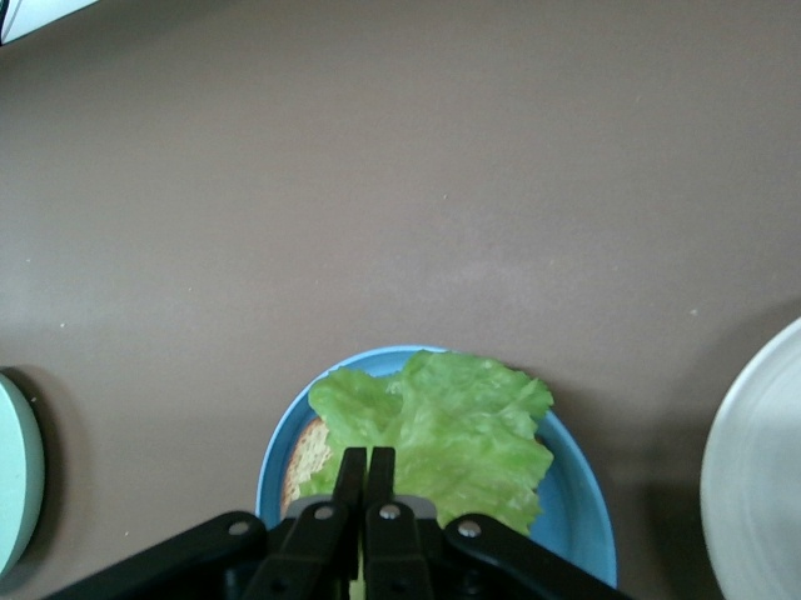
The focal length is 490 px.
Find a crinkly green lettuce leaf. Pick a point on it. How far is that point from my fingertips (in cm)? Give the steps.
Where the fingertips would meet: at (371, 478), depth ≈ 16.4 cm
Crinkly green lettuce leaf: at (457, 415), depth ≈ 17.4 cm
Ahead = object depth - fingertip depth = 17.4 - 16.4 = 1.0 cm
Right of the fingertips ≈ 3.0 cm
Down from the fingertips ≈ -1.9 cm
Total distance = sqrt(ahead^2 + right^2 + down^2) = sqrt(1.0^2 + 3.0^2 + (-1.9)^2) = 3.7 cm
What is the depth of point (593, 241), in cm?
25.4
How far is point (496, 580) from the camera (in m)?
0.097
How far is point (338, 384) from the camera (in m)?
0.182
